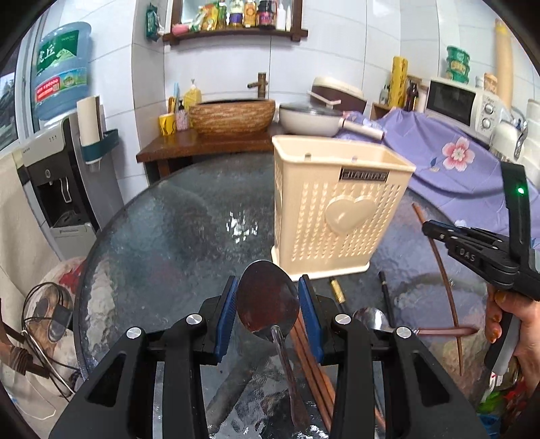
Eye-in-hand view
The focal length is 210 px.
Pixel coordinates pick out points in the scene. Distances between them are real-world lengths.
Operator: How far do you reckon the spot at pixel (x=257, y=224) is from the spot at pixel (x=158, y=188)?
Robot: 27.6 centimeters
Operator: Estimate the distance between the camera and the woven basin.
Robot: 67.9 centimeters
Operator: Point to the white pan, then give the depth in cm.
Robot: (x=309, y=118), 71.8 centimeters
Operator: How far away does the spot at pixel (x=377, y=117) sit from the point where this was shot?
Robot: 109.7 centimeters
